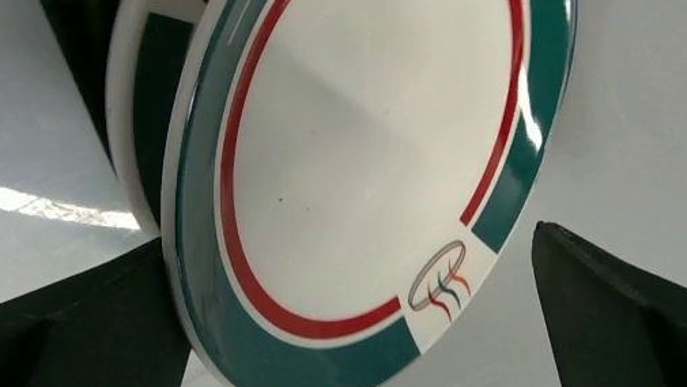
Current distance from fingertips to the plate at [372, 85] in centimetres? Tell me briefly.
Roughly 5.0 cm.
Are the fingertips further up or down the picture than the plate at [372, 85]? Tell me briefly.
In the picture, the fingertips appear further down.
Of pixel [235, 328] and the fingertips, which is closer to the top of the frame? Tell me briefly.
The fingertips are closer to the top edge than pixel [235, 328].
